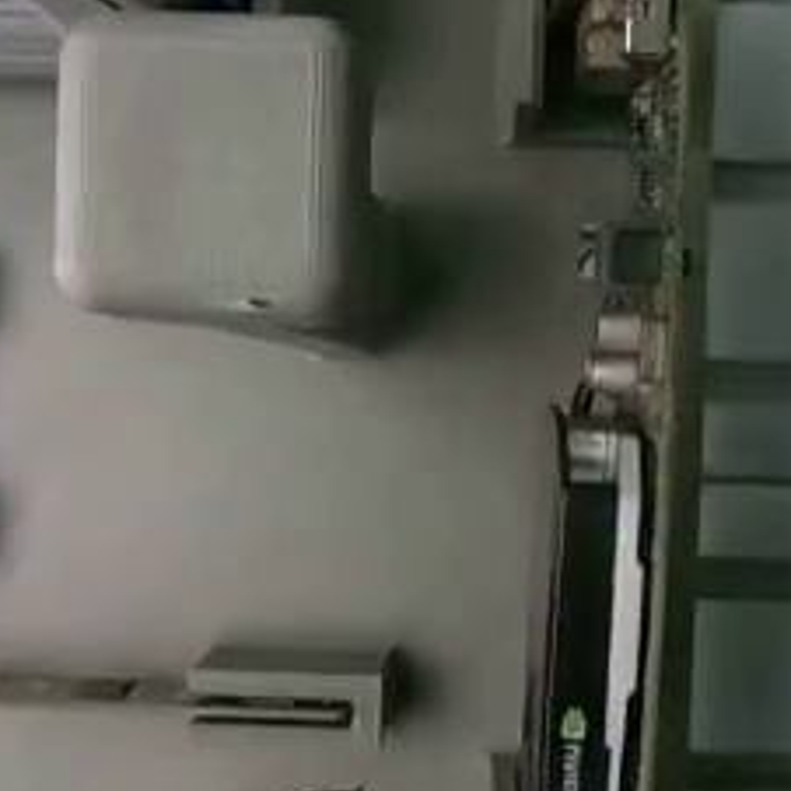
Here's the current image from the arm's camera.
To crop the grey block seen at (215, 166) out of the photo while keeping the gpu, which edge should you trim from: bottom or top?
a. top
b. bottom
a
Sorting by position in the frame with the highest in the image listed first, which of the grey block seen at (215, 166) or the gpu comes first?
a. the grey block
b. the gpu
a
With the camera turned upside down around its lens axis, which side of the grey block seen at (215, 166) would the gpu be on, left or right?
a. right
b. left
b
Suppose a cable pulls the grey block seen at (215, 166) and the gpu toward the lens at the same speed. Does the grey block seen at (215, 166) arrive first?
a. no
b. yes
b
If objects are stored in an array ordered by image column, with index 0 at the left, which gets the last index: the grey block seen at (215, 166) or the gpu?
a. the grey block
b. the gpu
b
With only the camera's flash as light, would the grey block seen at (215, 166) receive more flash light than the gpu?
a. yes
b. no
a
